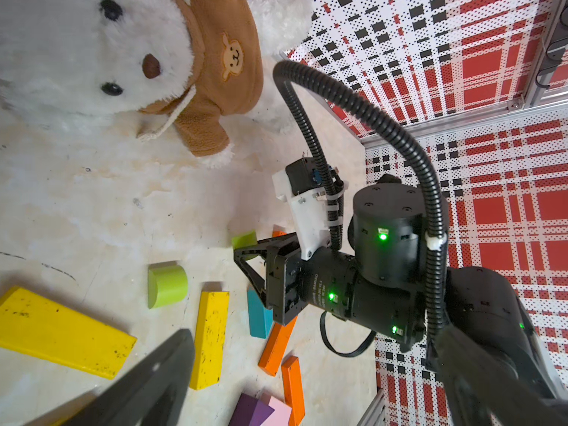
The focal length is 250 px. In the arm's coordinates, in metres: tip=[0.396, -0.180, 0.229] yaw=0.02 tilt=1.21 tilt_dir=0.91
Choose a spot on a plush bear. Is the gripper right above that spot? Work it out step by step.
Plush bear: pixel (82, 45)
Spot straight below the gripper: (94, 319)
Offset right in the picture ≈ -0.067 m
Offset up in the picture ≈ 0.149 m
Picture right, in the arm's axes = (cos(yaw), sin(yaw)) = (cos(0.02), sin(0.02)) = (1.000, 0.020)
Picture up, in the arm's axes = (-sin(yaw), cos(yaw)) = (-0.020, 1.000)
Move = offset right * picture right + offset up * picture up = -0.067 * (1.000, 0.020) + 0.149 * (-0.020, 1.000) = (-0.070, 0.148) m
New position = tip + move = (0.396, -0.180) + (-0.070, 0.148) = (0.326, -0.032) m
Length of the move = sqrt((-0.070)^2 + 0.148^2) = 0.164 m
Lined up (within 0.02 m)? 0.164 >= 0.02, so no
